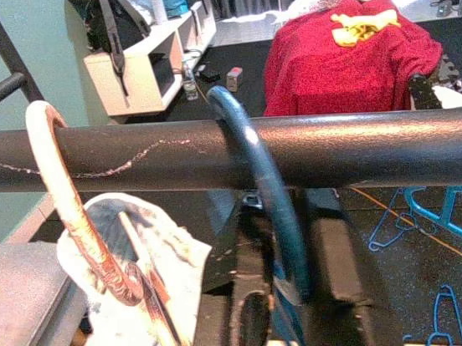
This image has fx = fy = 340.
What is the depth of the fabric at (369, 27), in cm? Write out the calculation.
Real size ≈ 22.8 cm
Opposite edges: (332, 31), (399, 25)
Apparent size = √((399 - 332)² + (31 - 25)²) = 67 px
Depth = focal length · real size / apparent size = 340 · 22.8 / 67 = 115.7 cm
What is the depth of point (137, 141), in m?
0.10
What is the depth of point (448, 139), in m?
0.09
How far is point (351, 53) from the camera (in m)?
1.15
